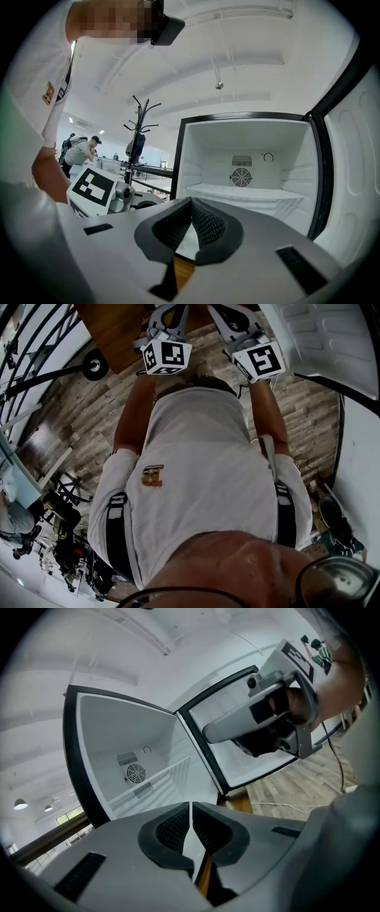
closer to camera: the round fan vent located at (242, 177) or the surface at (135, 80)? round fan vent located at (242, 177)
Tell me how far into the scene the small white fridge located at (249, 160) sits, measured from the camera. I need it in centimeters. 38.8
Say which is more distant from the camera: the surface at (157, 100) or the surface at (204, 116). surface at (157, 100)
